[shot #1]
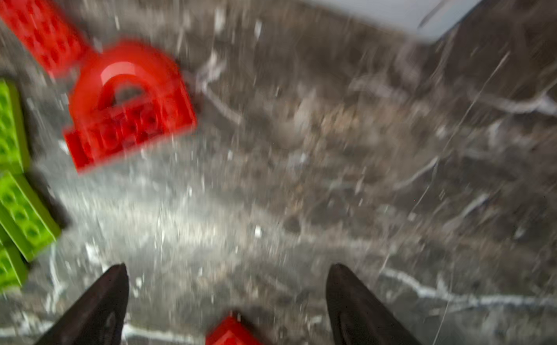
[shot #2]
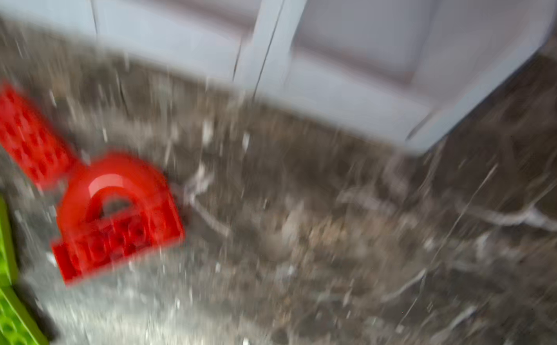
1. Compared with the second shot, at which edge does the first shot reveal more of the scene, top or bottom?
Bottom
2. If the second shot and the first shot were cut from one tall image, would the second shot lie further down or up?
Up
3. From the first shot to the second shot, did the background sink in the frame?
Yes
